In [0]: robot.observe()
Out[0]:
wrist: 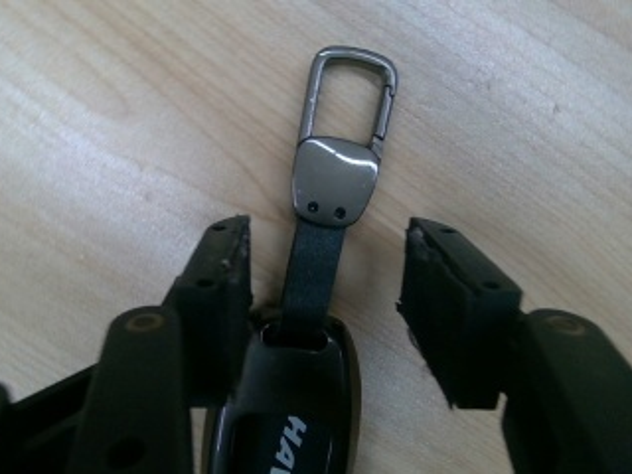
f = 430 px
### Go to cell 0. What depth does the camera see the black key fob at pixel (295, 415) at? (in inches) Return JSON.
{"estimate_in": 3.5}

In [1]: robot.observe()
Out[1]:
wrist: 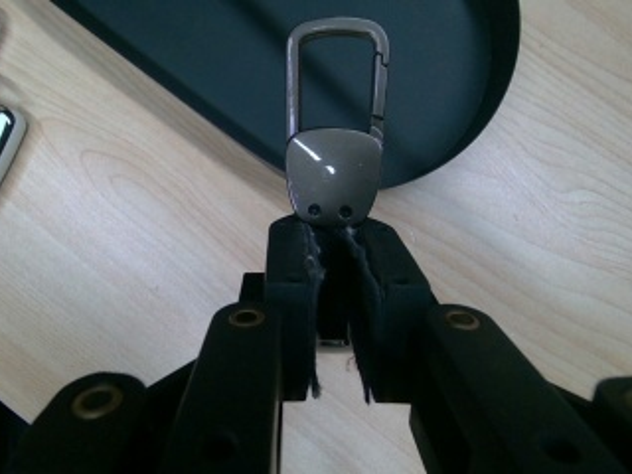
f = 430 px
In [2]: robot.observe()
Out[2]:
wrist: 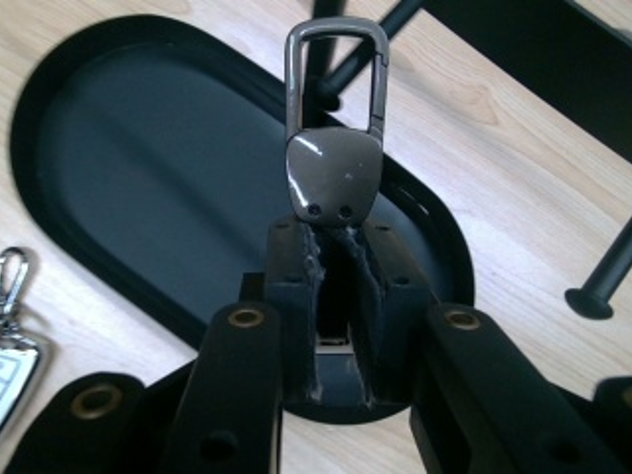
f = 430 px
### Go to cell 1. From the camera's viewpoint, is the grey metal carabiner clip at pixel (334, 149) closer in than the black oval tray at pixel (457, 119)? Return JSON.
{"estimate": true}

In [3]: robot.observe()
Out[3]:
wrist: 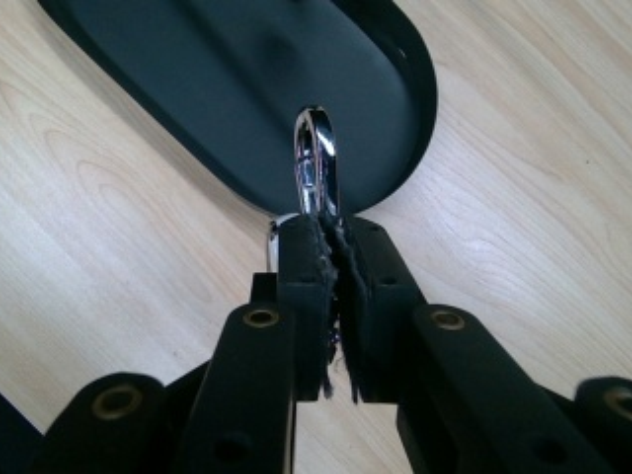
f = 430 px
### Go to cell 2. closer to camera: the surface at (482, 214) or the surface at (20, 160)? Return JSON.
{"estimate": "surface at (20, 160)"}

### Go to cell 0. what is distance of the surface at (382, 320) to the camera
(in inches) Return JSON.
{"estimate_in": 4.8}

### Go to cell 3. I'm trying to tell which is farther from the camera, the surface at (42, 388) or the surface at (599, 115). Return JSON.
{"estimate": "surface at (599, 115)"}

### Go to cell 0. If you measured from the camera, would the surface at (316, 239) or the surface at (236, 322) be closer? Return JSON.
{"estimate": "surface at (236, 322)"}

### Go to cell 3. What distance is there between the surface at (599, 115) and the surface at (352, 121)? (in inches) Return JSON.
{"estimate_in": 7.0}

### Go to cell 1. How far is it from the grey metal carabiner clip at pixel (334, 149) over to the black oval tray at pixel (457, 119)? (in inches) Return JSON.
{"estimate_in": 6.2}

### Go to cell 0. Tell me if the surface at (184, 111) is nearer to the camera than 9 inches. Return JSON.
{"estimate": true}

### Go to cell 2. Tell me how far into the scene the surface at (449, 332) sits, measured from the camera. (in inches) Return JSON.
{"estimate_in": 2.8}

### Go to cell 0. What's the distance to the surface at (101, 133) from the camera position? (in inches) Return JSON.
{"estimate_in": 4.2}

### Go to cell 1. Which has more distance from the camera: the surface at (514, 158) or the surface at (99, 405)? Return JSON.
{"estimate": "surface at (514, 158)"}

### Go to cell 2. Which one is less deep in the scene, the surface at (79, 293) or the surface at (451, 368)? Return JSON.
{"estimate": "surface at (451, 368)"}

